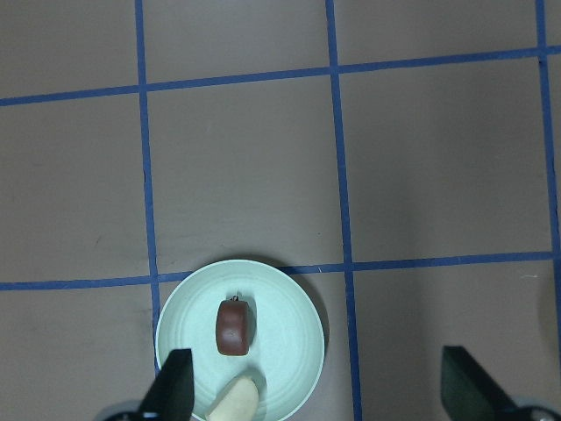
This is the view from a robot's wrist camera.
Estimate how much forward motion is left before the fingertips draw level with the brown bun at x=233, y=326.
29.3 cm

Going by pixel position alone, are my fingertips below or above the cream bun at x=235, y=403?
above

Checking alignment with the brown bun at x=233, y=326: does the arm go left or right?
left

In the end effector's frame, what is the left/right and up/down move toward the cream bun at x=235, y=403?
left 6.7 cm, down 19.0 cm

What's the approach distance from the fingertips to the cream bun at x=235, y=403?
28.2 cm

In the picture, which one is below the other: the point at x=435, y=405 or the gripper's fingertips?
the point at x=435, y=405

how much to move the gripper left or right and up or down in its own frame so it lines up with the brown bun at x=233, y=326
left 6.9 cm, down 10.5 cm

